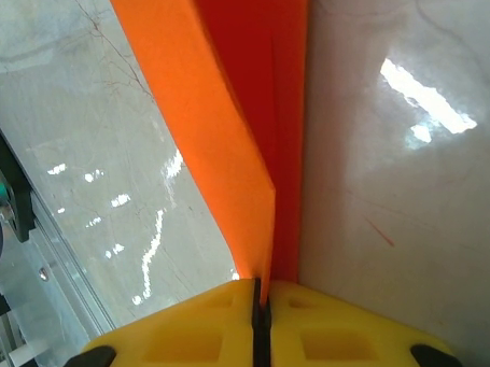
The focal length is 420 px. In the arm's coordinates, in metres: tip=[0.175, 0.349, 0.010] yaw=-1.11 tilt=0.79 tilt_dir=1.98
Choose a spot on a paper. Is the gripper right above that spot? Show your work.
Paper: pixel (228, 43)
Spot straight below the gripper: (270, 294)
Gap right in the image ≈ -0.002 m
Gap up in the image ≈ 0.056 m
Image right, in the arm's axes = (cos(yaw), sin(yaw)) = (cos(-1.11), sin(-1.11)) = (0.445, -0.896)
Image up, in the arm's axes = (-sin(yaw), cos(yaw)) = (0.896, 0.445)
Move = gap right × image right + gap up × image up = -0.002 × (0.445, -0.896) + 0.056 × (0.896, 0.445) = (0.049, 0.027) m
New position = tip + move = (0.175, 0.349) + (0.049, 0.027) = (0.224, 0.376) m
Length of the move = √(0.049² + 0.027²) = 0.056 m
Lined up (within 0.02 m)? 0.056 ≥ 0.02, so no
